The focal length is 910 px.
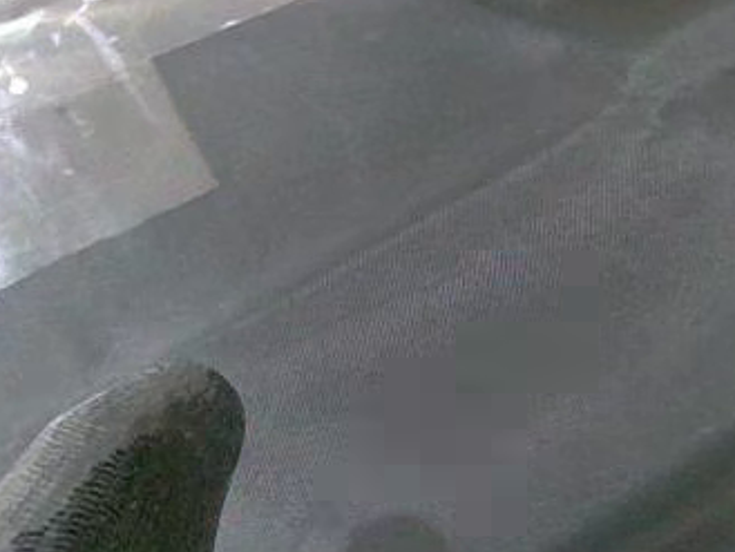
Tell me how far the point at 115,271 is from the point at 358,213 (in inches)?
1.88

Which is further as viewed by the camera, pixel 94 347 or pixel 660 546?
pixel 94 347

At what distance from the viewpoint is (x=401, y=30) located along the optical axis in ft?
0.67

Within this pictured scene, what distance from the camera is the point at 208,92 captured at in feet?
0.66

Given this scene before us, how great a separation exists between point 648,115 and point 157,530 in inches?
5.44

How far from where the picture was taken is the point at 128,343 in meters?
0.17

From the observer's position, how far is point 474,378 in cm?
15.3

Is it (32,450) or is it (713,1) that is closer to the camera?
(32,450)

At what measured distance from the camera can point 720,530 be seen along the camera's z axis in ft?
0.45

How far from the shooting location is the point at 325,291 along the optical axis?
16.7 cm

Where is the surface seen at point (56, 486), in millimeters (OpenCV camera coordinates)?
(-24, 16, 71)

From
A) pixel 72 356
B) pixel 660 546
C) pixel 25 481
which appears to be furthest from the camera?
pixel 72 356

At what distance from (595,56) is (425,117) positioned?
4.0 cm

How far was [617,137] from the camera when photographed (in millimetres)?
178

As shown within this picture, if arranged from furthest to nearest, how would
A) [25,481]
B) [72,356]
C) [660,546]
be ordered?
1. [72,356]
2. [660,546]
3. [25,481]

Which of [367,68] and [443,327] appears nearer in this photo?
[443,327]

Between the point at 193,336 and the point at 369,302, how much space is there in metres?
0.03

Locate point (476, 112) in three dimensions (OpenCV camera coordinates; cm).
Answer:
(2.3, -3.4, 18.7)

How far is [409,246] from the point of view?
170 mm

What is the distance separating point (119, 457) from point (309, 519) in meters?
0.07

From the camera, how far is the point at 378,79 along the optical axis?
0.20 metres

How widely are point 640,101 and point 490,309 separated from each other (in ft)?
0.19

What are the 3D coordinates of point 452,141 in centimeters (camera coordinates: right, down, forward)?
(1.8, -2.7, 18.3)
